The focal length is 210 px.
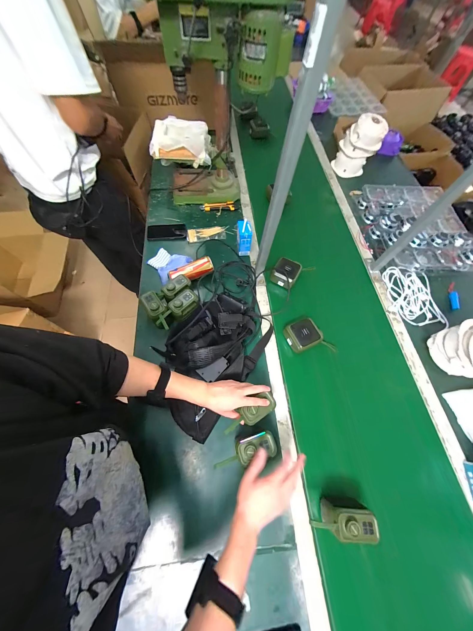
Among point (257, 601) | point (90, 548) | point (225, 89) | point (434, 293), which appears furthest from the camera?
point (434, 293)

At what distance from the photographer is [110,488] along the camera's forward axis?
29.9 centimetres

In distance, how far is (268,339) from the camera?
2.183 feet

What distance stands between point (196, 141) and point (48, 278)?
1559 millimetres

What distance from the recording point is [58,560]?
207 mm

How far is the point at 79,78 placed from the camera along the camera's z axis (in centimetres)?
52.7

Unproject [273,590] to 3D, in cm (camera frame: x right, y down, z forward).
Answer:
(7.8, 57.5, 44.5)

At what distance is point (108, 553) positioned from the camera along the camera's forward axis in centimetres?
25.8

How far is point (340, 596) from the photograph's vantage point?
866 mm

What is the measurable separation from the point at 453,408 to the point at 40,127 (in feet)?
4.525

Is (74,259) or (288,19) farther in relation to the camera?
(74,259)

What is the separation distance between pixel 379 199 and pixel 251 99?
0.646m

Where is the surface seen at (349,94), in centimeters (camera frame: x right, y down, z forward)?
(68.0, -133.1, 128.0)

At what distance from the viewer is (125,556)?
271mm

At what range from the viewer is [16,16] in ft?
1.447

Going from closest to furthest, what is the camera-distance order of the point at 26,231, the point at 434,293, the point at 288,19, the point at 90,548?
the point at 90,548, the point at 288,19, the point at 434,293, the point at 26,231

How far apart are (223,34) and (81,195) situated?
60.3 cm

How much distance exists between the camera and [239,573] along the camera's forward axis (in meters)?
0.325

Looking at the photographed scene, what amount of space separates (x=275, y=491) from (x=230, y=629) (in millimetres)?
165

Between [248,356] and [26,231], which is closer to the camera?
[248,356]

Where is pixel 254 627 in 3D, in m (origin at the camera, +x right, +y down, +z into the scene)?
(0.035, 0.616, 0.419)

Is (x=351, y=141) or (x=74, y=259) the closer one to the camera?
(x=351, y=141)

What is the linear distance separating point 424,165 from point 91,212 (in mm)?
2244
